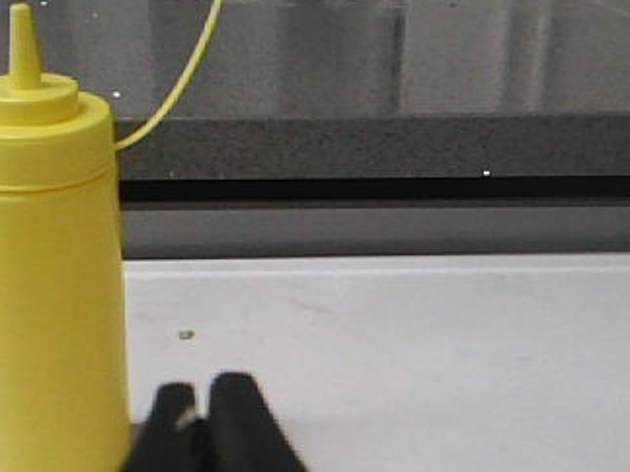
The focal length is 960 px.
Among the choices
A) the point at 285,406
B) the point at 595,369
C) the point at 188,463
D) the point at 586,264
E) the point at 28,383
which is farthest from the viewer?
the point at 586,264

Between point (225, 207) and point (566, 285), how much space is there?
209 mm

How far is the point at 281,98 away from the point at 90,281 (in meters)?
0.283

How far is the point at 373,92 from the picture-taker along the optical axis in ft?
2.032

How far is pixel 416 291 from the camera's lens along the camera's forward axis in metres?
0.579

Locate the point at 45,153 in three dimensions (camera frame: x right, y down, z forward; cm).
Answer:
(-9.2, -2.8, 32.1)

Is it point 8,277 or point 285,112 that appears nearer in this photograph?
point 8,277

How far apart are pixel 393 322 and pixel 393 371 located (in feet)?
0.162

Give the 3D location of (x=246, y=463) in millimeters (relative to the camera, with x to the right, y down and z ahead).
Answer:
(-6, 21, 91)

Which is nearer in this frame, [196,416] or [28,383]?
[196,416]

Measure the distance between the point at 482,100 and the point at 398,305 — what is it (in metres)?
0.144

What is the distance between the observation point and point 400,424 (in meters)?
0.461

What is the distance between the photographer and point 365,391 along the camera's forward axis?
19.09 inches

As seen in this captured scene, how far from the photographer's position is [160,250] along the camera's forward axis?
23.98 inches

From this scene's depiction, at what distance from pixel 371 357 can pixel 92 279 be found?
20.2 centimetres

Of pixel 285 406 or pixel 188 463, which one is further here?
pixel 285 406

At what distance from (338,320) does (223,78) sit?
19.8 cm

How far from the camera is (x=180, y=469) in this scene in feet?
0.294

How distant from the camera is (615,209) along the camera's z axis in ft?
2.061

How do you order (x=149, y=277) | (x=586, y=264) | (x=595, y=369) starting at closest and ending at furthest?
(x=595, y=369) → (x=149, y=277) → (x=586, y=264)

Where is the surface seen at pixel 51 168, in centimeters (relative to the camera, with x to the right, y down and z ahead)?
(-9.1, -2.3, 32.4)

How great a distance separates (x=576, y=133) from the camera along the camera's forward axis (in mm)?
591

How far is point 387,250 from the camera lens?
62.4 centimetres
